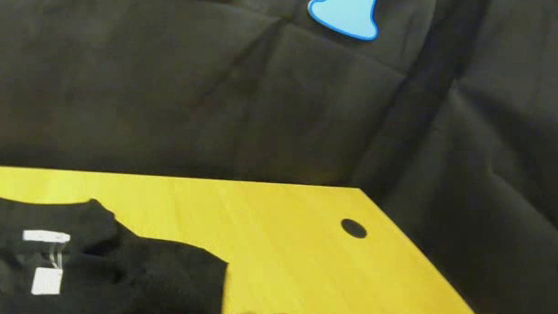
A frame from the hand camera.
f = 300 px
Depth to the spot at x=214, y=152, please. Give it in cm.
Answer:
~57.3 centimeters
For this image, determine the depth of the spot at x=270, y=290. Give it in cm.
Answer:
~29.2 centimeters
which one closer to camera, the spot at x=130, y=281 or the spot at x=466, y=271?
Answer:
the spot at x=130, y=281
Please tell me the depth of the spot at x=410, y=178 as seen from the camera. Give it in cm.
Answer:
~98.2 centimeters
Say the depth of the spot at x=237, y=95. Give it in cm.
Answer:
~54.3 centimeters
